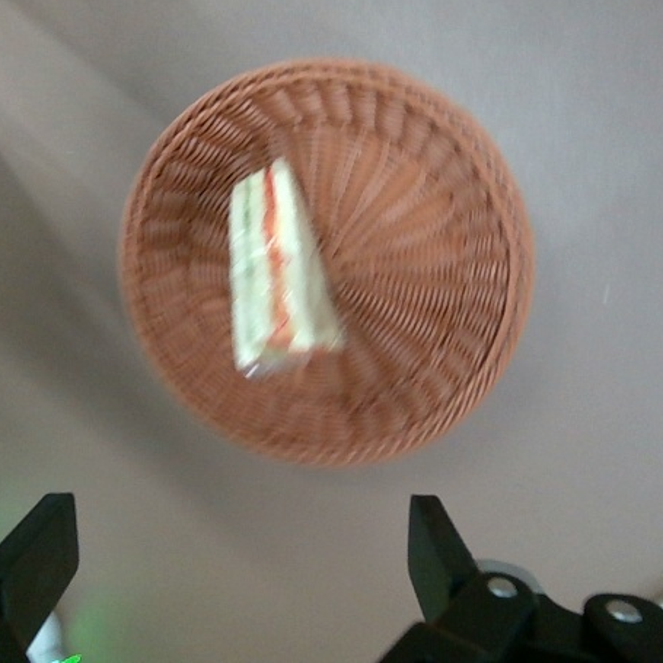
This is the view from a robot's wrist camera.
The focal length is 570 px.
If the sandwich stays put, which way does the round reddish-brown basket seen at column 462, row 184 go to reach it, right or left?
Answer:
Left
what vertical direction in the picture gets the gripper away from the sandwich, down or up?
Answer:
Down
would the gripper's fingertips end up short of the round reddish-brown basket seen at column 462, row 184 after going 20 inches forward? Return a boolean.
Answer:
False
